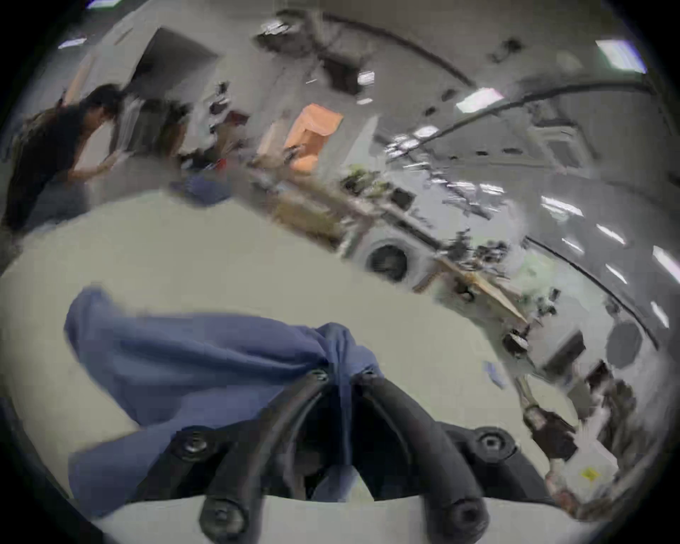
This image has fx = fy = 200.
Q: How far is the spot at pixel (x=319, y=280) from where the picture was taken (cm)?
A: The spot at pixel (x=319, y=280) sits 71.8 cm from the camera.
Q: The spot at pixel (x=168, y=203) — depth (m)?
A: Looking through the camera, the spot at pixel (x=168, y=203) is about 0.563 m away.
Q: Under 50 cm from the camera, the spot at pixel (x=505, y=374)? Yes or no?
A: No.
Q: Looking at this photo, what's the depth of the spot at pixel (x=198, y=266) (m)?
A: The distance between the lens and the spot at pixel (x=198, y=266) is 0.455 m.
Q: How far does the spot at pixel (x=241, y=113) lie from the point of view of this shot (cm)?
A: The spot at pixel (x=241, y=113) has a depth from the camera of 352.4 cm.
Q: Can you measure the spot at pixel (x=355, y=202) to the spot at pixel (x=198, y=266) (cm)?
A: The segment joining the spot at pixel (x=355, y=202) and the spot at pixel (x=198, y=266) has a length of 134.9 cm.
